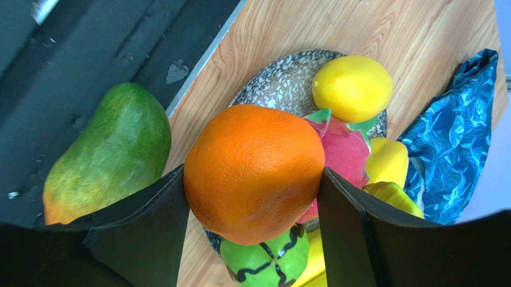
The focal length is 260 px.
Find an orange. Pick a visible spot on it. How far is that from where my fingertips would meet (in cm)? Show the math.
Where the fingertips would meet: at (251, 172), depth ≈ 14.9 cm
Orange: at (252, 167), depth ≈ 11.4 cm
Ahead = object depth − fingertip depth = 11.4 − 14.9 = -3.5 cm
Right of the fingertips ≈ 0.1 cm
Down from the fingertips ≈ -0.6 cm
Total distance = √(ahead² + right² + down²) = √((-3.5)² + 0.1² + (-0.6)²) = 3.6 cm
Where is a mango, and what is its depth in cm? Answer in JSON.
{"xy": [111, 155], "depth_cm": 15.9}
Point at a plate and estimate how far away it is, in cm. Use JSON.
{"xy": [279, 81], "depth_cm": 24.8}
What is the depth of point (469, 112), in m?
0.47
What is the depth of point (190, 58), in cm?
21.7
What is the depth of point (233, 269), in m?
0.22
